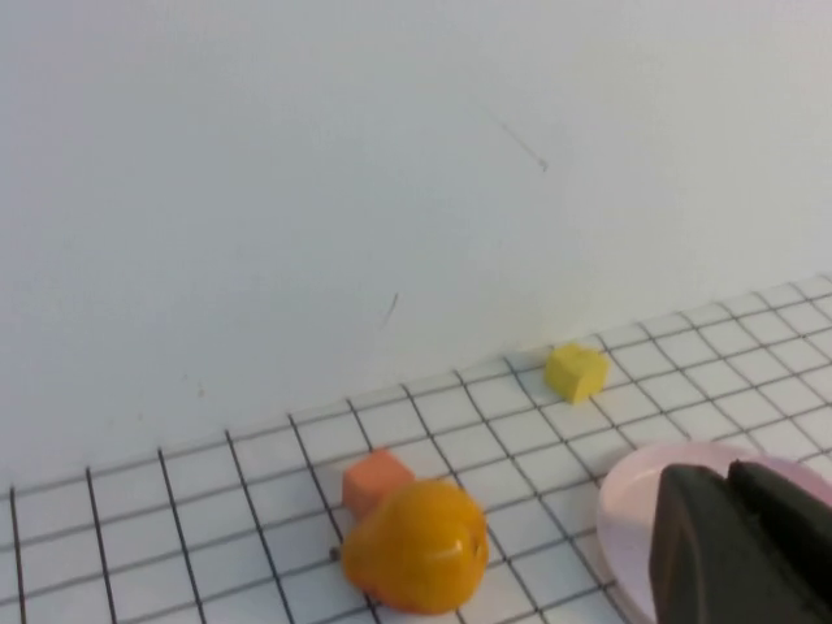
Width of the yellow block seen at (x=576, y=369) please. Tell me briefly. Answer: My estimate is 5.0 centimetres.
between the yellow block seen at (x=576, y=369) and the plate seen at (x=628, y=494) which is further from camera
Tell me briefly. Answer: That would be the yellow block.
